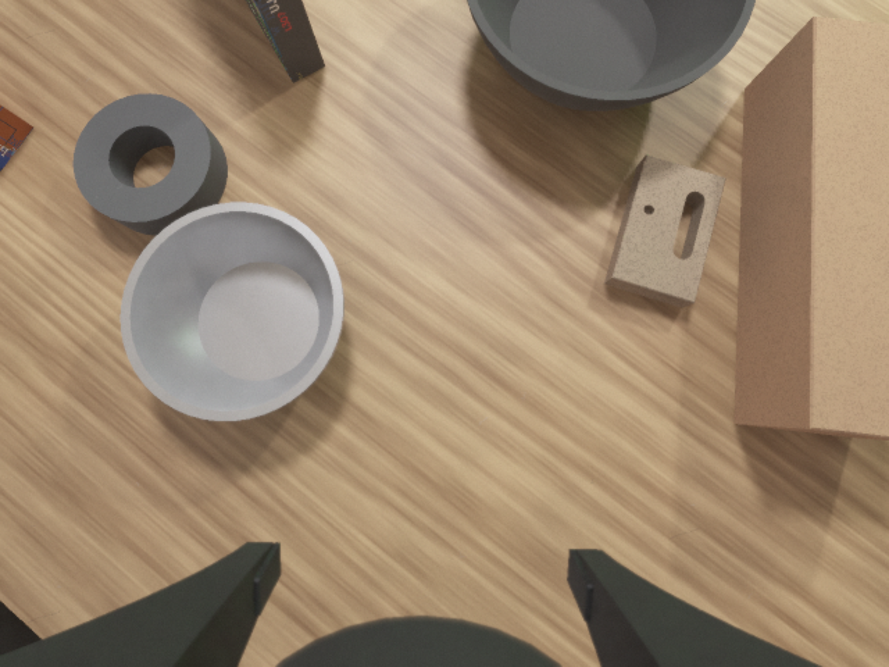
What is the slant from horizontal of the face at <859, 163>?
Approximately 0°
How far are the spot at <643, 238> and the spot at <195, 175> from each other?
Approximately 9 inches
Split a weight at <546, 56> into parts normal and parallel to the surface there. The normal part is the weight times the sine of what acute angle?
Approximately 90°
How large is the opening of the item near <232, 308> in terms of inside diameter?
Approximately 3 inches
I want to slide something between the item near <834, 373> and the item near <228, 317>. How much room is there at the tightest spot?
Approximately 7 inches
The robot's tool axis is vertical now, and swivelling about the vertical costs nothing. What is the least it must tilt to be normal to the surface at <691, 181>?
Approximately 0°
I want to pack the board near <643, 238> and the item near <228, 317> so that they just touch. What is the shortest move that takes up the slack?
Approximately 5 inches
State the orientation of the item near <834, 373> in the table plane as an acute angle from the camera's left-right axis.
Approximately 83°
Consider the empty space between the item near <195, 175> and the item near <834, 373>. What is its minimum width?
Approximately 10 inches
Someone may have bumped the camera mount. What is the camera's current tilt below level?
Approximately 82°
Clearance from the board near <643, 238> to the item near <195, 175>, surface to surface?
Approximately 8 inches
